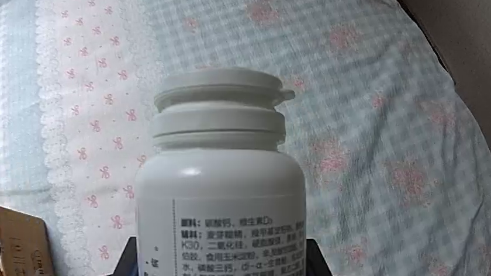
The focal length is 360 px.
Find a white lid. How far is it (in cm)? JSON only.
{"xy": [207, 99], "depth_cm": 8.8}
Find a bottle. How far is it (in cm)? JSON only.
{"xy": [220, 199], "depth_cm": 7.9}
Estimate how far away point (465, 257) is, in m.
0.314
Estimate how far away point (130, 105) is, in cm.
42.7
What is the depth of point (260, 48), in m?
0.425
